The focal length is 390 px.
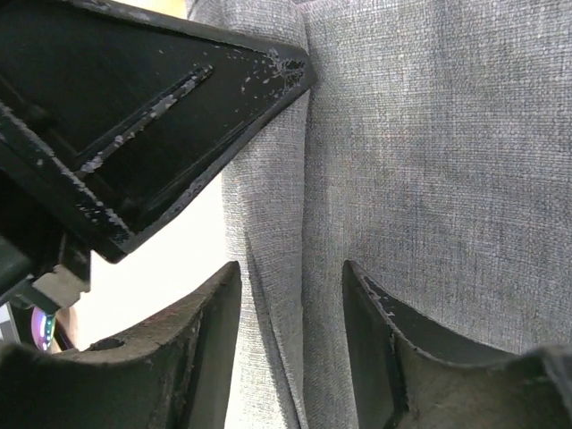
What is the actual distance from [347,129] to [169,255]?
0.141 meters

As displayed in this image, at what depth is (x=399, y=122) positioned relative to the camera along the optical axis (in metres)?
0.134

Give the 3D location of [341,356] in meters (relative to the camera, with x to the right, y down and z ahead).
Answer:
(0.024, 0.060, 0.162)

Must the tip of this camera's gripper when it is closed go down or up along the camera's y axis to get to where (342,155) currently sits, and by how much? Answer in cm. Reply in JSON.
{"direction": "up", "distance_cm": 4.4}

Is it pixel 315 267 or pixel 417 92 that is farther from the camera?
pixel 315 267

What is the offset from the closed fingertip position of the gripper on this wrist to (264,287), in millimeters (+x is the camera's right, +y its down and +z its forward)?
(-11, 7, 4)

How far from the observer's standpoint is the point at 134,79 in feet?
0.355

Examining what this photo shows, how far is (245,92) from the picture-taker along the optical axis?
12.3cm

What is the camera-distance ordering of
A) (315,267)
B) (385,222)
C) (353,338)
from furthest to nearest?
(315,267)
(385,222)
(353,338)

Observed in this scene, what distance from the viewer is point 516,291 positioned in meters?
0.118

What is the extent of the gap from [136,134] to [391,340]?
8.7 centimetres

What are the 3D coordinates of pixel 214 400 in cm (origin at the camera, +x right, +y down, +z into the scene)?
(-1.9, 4.9, 10.1)

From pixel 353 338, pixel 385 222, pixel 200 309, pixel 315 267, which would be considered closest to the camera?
pixel 200 309

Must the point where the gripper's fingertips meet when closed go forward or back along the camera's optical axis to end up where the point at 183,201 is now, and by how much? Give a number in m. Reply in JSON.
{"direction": "back", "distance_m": 0.035}

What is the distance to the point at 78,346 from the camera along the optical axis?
343mm

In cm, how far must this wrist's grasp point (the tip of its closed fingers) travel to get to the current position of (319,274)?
1.9

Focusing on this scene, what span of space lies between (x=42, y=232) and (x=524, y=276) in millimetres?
138

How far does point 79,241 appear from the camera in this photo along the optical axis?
105 mm

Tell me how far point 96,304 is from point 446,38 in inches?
11.85

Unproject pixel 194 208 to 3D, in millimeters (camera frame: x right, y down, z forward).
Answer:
(-50, -3, 213)

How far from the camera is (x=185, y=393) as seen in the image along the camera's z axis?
75 millimetres

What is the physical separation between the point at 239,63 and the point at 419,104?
0.199 feet

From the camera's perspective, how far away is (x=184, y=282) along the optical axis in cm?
23.0

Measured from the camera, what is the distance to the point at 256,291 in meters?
0.154

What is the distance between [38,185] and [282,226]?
0.084m

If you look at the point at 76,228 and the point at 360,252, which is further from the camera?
the point at 360,252
